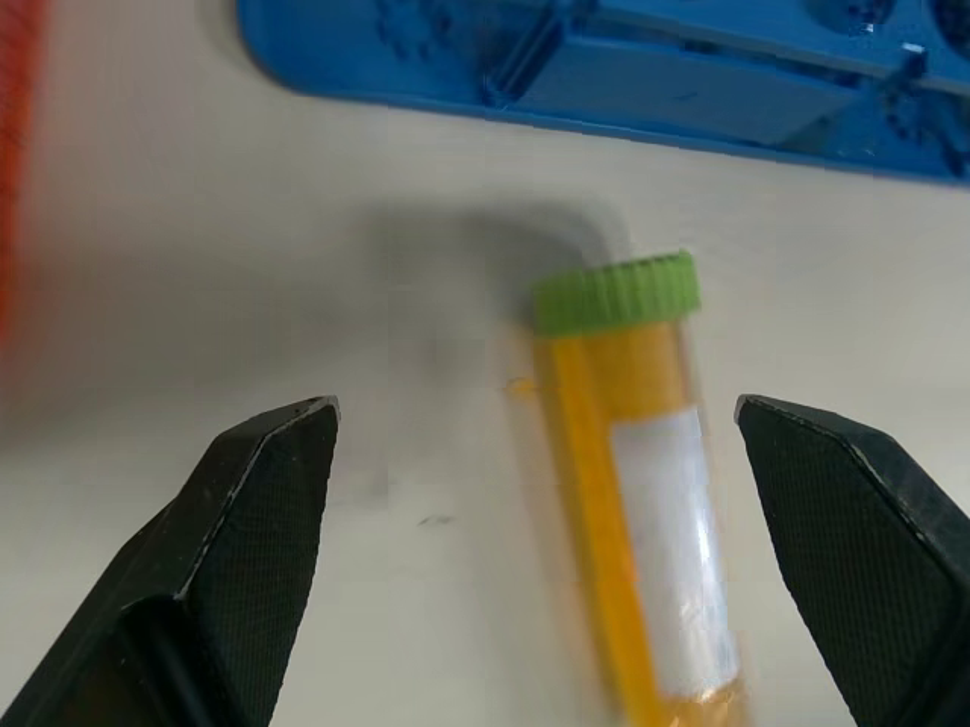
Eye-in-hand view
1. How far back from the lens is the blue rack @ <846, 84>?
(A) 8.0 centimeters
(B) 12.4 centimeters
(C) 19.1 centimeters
B
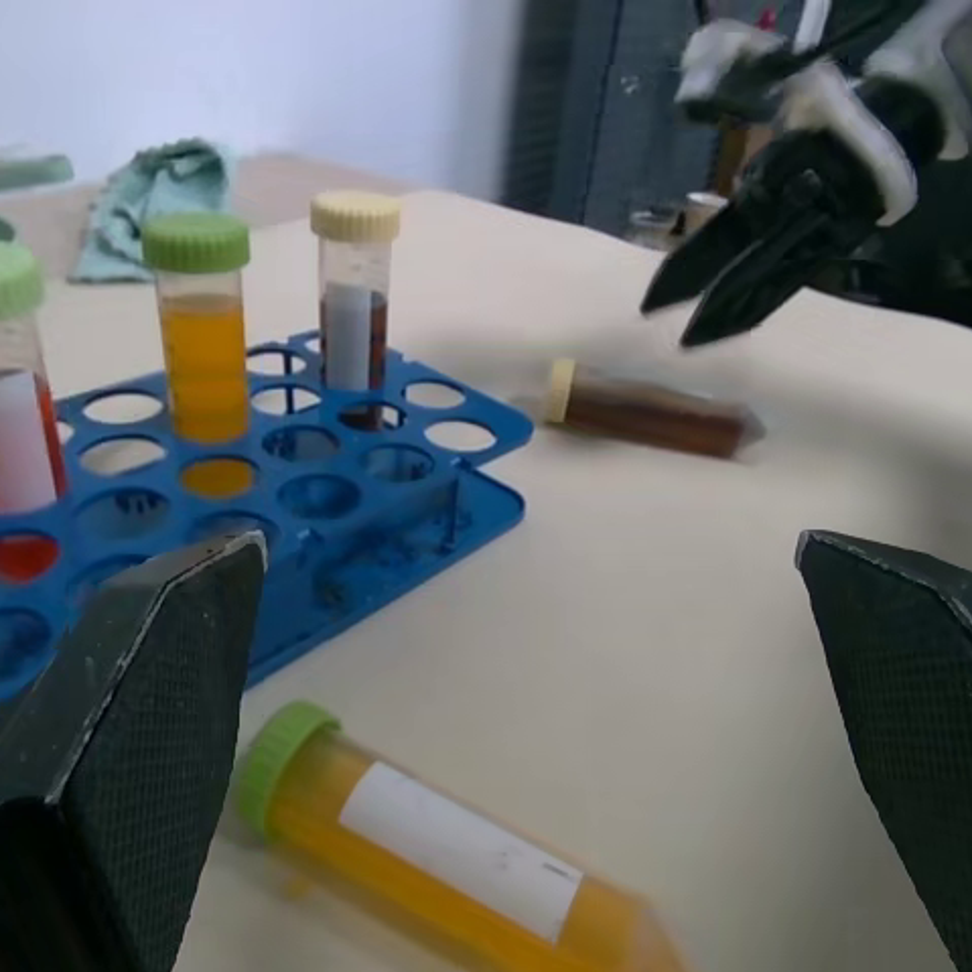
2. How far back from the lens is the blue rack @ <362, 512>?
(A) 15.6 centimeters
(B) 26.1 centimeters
B
